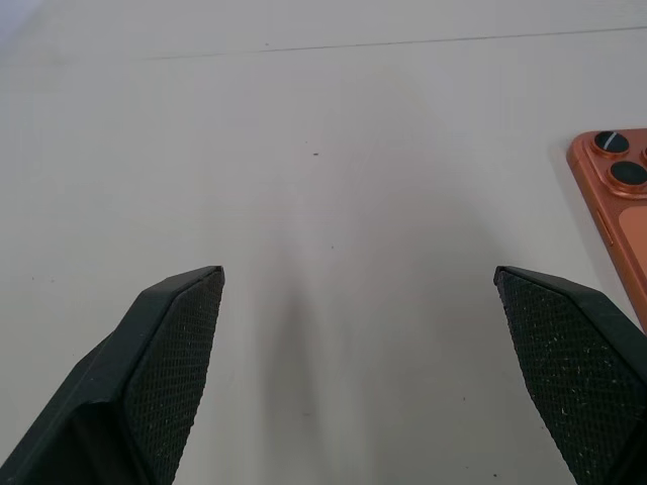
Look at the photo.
Looking at this photo, what's the depth of point x=576, y=137? [cm]
17.9 cm
i need the depth for point x=162, y=293
[cm]
7.4 cm
Tell me how far it is between point x=634, y=153 and point x=162, y=293. [cm]
19.5 cm
30 cm — is point x=634, y=153 closer than that to the camera? Write 1 for yes and 0 for no.
1
Say how far point x=272, y=300 is from point x=547, y=322. [cm]
9.6 cm
How far does point x=353, y=107 sit from point x=576, y=137? [cm]
10.6 cm
Depth to point x=500, y=209, please. [cm]
16.7 cm
What's the camera's distance to point x=353, y=107? [cm]
20.9 cm
